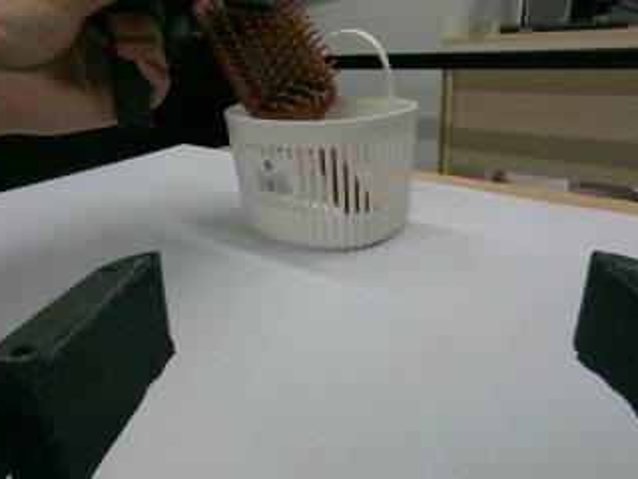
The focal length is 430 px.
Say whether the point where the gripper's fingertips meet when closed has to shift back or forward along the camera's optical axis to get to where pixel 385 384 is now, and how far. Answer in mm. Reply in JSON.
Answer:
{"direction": "forward", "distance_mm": 98}

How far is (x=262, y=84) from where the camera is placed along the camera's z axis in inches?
13.45

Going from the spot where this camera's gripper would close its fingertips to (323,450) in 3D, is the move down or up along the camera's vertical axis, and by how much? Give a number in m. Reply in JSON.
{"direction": "down", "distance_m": 0.079}

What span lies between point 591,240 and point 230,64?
0.316 meters

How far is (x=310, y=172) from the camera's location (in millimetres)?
310

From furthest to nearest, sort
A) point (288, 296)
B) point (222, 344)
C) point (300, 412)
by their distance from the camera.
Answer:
point (288, 296), point (222, 344), point (300, 412)

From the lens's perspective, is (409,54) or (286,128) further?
(409,54)

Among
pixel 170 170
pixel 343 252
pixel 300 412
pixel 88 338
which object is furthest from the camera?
pixel 170 170

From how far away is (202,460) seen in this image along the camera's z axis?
179 millimetres

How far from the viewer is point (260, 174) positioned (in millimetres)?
333

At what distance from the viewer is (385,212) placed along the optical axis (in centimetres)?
33.6

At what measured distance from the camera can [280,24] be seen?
338 mm

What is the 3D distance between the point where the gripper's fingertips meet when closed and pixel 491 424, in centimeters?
11.9

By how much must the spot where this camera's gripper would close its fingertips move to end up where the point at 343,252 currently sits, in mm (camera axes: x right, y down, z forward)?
(8, 2, 229)

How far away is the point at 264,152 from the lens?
0.320 meters

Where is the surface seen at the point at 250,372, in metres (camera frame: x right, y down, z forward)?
(-0.035, 0.069, 0.224)

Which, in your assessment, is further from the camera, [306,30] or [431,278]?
[306,30]

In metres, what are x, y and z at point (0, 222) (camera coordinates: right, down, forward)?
(-0.321, -0.017, 0.443)

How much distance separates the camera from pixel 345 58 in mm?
1290

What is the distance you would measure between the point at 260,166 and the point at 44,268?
190 mm

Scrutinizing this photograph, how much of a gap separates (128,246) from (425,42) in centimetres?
131.0

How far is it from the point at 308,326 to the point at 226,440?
0.279 feet

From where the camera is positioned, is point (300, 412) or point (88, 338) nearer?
point (88, 338)

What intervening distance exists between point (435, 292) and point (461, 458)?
12.3 cm

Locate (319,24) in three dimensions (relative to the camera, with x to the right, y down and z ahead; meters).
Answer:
(0.005, -0.784, 1.578)

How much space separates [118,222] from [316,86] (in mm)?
234

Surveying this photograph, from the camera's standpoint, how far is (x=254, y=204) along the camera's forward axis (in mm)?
356
